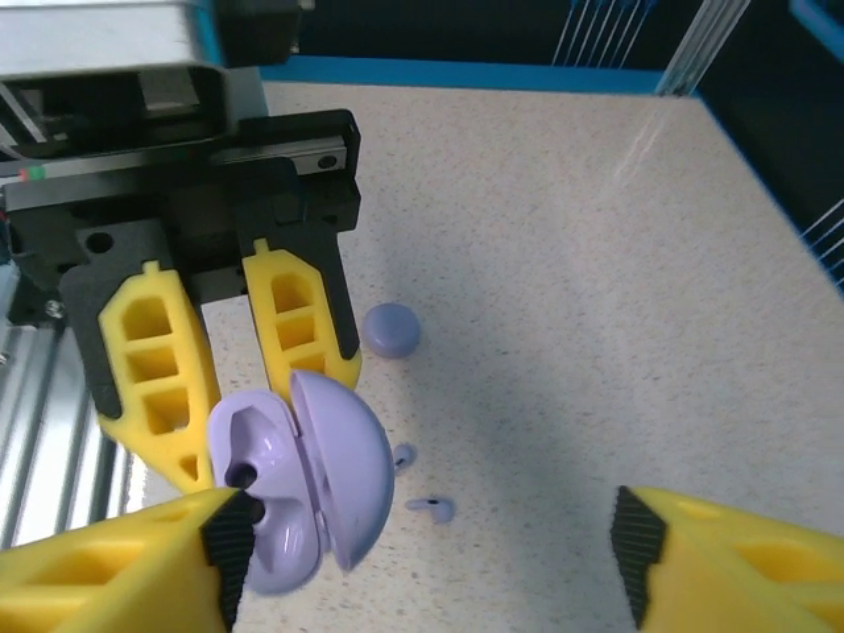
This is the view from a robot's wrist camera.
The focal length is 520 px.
gripper advance to level with the case located at (297, 488):
24 millimeters.
lateral correction for the case located at (297, 488):
Left.
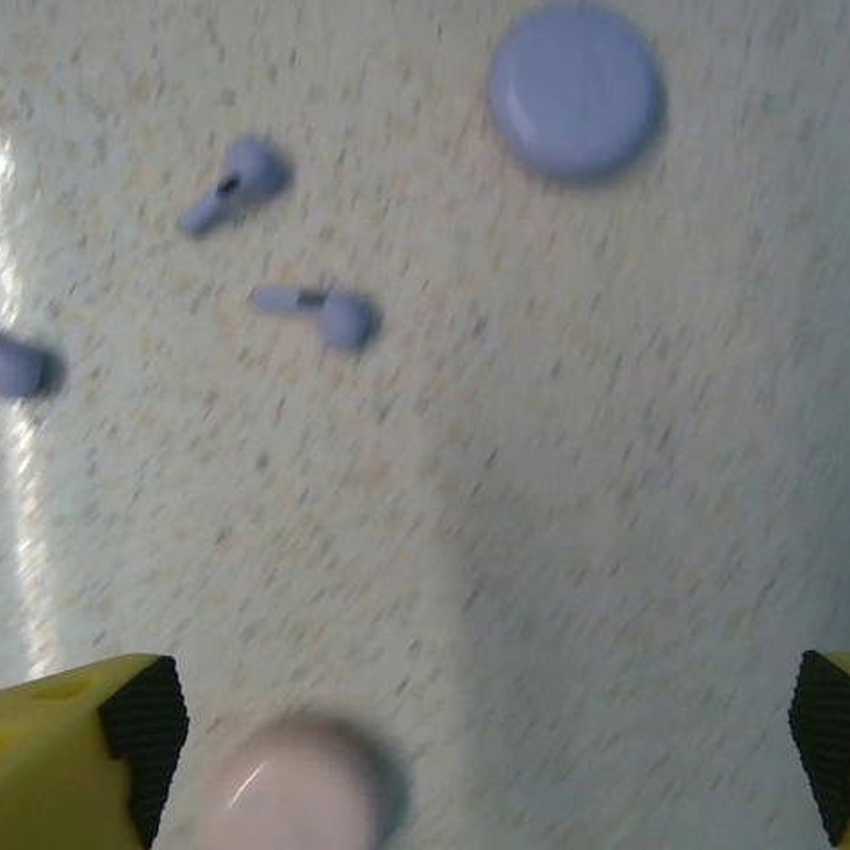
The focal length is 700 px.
gripper advance to level with the blurred pink case located at (287, 797):
53 millimeters.
lateral correction for the blurred pink case located at (287, 797):
Left.
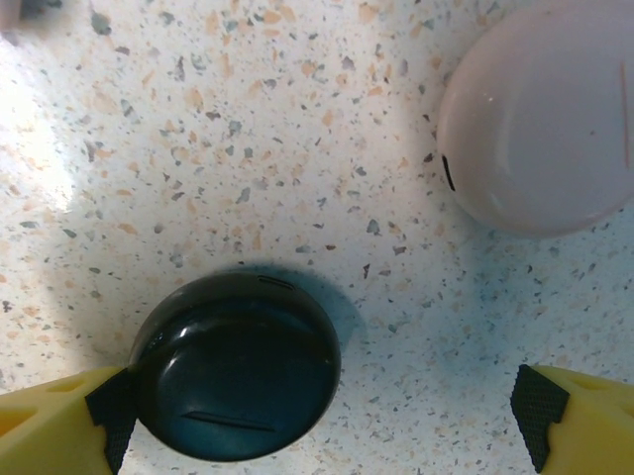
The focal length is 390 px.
gripper advance to level with the pale case located at (540, 119):
9 millimeters.
lateral correction for the pale case located at (540, 119):
Right.
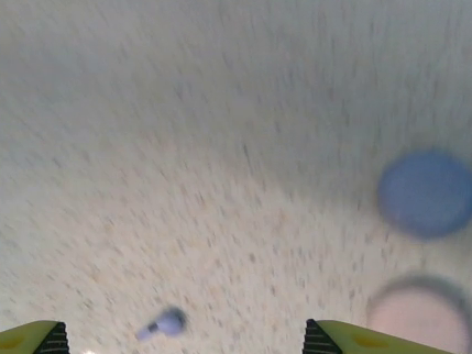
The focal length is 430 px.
gripper advance to level with the lavender-blue disc located at (427, 192):
139 millimeters.
lateral correction for the pink disc located at (419, 316):
Right.
